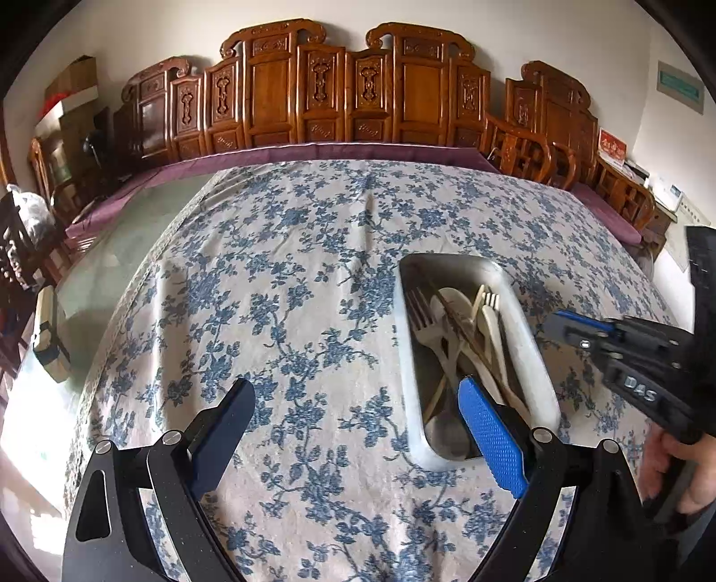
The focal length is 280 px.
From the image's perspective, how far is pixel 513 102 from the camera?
94.7 cm

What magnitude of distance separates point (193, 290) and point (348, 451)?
0.279 metres

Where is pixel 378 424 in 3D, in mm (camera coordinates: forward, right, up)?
(220, 18, -102)

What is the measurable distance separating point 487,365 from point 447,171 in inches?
21.55

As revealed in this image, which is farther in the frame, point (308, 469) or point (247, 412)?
point (308, 469)

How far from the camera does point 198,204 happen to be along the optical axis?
478 mm

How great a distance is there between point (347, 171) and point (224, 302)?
0.422 m

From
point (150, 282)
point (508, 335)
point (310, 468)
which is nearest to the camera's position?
point (310, 468)

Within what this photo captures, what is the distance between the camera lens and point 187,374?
24.1cm

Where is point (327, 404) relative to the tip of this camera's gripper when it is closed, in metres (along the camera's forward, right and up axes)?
(0.101, -0.026, -0.053)

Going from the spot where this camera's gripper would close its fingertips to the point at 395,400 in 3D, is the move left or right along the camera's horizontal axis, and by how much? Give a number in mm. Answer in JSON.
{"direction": "right", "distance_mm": 34}

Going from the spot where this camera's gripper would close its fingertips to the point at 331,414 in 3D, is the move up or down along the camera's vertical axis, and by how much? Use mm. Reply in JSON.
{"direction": "down", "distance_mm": 60}

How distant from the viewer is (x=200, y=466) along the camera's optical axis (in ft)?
0.204

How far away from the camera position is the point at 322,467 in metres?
0.194

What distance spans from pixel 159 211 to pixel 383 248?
1.674ft

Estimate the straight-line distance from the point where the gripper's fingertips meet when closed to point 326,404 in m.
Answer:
0.117

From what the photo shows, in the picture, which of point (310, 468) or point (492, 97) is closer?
point (310, 468)

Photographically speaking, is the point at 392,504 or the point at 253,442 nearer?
the point at 392,504

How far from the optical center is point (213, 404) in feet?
0.728

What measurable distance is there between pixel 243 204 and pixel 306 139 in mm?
869

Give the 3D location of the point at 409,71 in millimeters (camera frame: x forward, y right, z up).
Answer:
(907, 238, 1069)

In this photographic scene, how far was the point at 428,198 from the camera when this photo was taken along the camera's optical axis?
1.604ft

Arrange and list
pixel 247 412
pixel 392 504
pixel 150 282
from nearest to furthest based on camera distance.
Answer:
1. pixel 247 412
2. pixel 392 504
3. pixel 150 282

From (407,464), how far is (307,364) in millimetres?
131

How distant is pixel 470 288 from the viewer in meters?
0.311

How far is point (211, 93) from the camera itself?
35.94 inches

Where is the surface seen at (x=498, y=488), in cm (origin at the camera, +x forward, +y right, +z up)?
(17.5, 12.1, -15.8)
